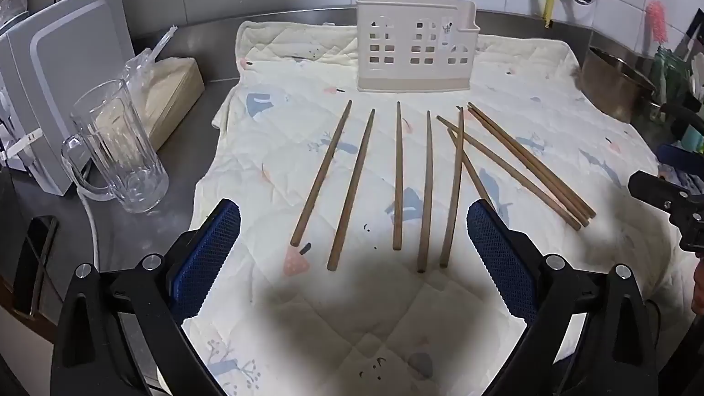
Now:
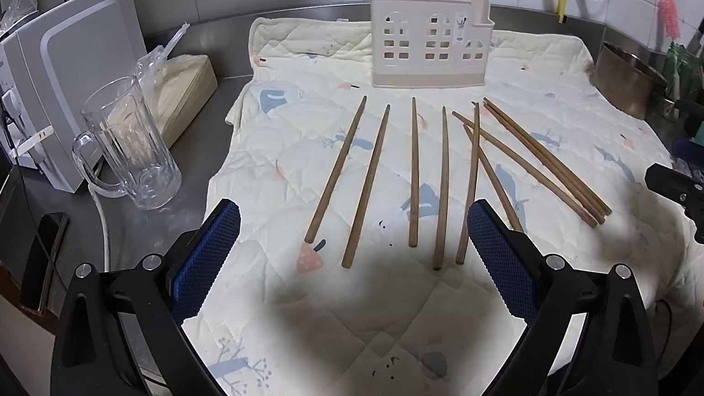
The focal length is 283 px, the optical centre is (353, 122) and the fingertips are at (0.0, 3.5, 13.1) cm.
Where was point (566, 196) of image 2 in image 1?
[550, 200]
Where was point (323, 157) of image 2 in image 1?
[308, 161]
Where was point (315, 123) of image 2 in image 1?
[301, 126]
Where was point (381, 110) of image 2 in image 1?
[366, 114]
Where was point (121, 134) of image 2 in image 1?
[109, 137]
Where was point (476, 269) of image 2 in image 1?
[461, 271]
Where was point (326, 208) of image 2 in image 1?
[311, 212]
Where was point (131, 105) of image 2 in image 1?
[119, 108]
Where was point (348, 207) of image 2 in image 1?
[333, 210]
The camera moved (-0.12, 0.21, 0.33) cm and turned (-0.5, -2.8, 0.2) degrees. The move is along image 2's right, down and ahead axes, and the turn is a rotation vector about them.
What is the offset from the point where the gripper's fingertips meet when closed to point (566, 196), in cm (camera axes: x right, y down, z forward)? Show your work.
Match in image 1: (550, 200)
Lens distortion: too large to triangulate
Estimated depth ≈ 22.8 cm
Right of the camera ≈ 22.4 cm
Down from the camera ≈ 7.8 cm
From the fingertips = (right, down, depth) − fingertips = (22.4, 7.8, 22.8) − (0.0, 3.5, 13.1) = (22.4, 4.3, 9.7) cm
Between the fingers? no
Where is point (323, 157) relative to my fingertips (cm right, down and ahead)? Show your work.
Match in image 1: (308, 161)
Lens distortion: small
With the camera's turn undone = (308, 161) rotated by (0.5, 2.8, -0.2) degrees = (322, 158)
Parallax in x = 322 − 323 = -1 px, too small to triangulate
Estimated depth ≈ 31.1 cm
Right of the camera = (x − centre x) × depth / focal length = (323 − 353) × 31.1 / 283 = -3.3 cm
Down from the camera = (y − centre y) × depth / focal length = (157 − 122) × 31.1 / 283 = 3.8 cm
From the fingertips = (right, down, depth) − fingertips = (-3.3, 3.8, 31.1) − (0.0, 3.5, 13.1) = (-3.3, 0.3, 18.0) cm
Between the fingers? no
